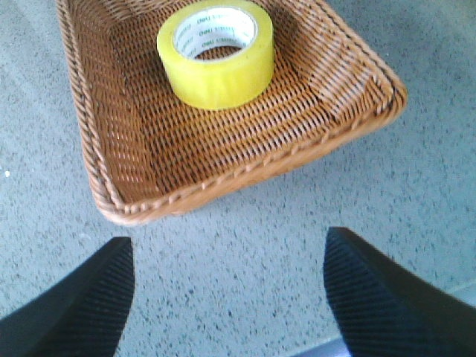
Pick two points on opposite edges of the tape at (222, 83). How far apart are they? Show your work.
Physical span: about 10.6 cm
Opposite edges: (159, 54), (273, 54)
Span in the image = 273 - 159 = 114 px
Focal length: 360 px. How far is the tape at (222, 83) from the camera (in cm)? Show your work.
Distance from the camera = focal length * physical span / span in the image = 360 * 10.6 / 114 = 33.5 cm
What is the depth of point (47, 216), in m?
0.332
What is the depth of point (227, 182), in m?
0.247
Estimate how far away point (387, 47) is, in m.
0.387
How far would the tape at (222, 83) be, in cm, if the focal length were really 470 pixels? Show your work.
Distance from the camera = focal length * physical span / span in the image = 470 * 10.6 / 114 = 43.7 cm
